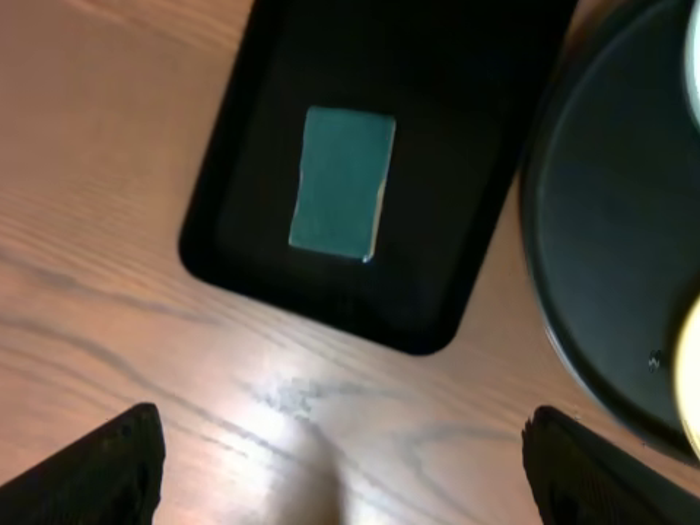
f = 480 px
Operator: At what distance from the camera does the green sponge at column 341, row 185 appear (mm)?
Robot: Maybe 316 mm.
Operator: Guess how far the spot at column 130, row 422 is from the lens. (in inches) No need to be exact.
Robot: Maybe 3 in.
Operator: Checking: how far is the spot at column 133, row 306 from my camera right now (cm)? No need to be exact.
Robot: About 34 cm from the camera.
